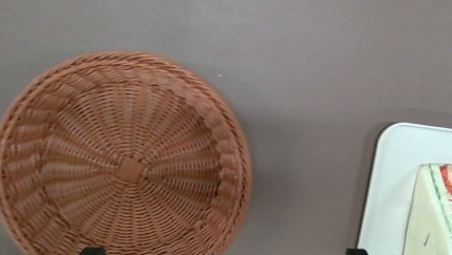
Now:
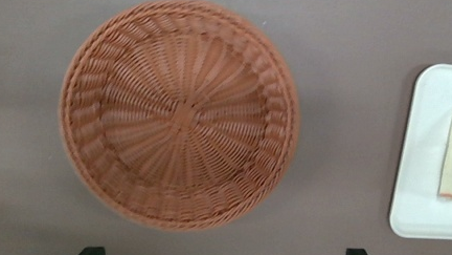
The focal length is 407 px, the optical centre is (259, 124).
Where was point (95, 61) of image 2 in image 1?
[34, 111]
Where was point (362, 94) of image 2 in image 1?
[322, 151]
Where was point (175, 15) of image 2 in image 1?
[121, 66]
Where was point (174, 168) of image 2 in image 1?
[119, 225]
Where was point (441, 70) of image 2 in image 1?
[404, 128]
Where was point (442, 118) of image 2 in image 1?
[405, 177]
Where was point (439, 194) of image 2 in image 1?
out of view
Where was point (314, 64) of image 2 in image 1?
[272, 119]
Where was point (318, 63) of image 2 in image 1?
[276, 118]
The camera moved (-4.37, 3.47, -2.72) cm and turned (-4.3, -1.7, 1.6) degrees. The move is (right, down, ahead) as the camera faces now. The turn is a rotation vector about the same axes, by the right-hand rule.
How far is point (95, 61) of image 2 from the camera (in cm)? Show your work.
Same point in image 1: (34, 111)
Lens distortion: small
Corrected for the turn = (34, 111) rotated by (4.3, 1.7, -1.6) degrees = (48, 87)
Disparity in x = 48 − 95 = -47 px
Pixels from centre = 48 − 259 = -211 px
Depth = (focal length × move right − pixels from centre × move ahead) ÷ disparity = (407 × (-4.37) − (-211) × (-2.72)) ÷ (-47) = (-1778.59 − 573.92) ÷ (-47) = -2352.51 ÷ (-47) = 50.1 cm
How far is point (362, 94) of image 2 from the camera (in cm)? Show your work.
Same point in image 1: (322, 151)
Lens distortion: small
Corrected for the turn = (322, 151) rotated by (4.3, 1.7, -1.6) degrees = (335, 119)
Disparity in x = 335 − 362 = -27 px
Pixels from centre = 335 − 259 = 76 px
Depth = (focal length × move right − pixels from centre × move ahead) ÷ disparity = (407 × (-4.37) − 76 × (-2.72)) ÷ (-27) = (-1778.59 − (-206.72)) ÷ (-27) = -1571.87 ÷ (-27) = 58.2 cm
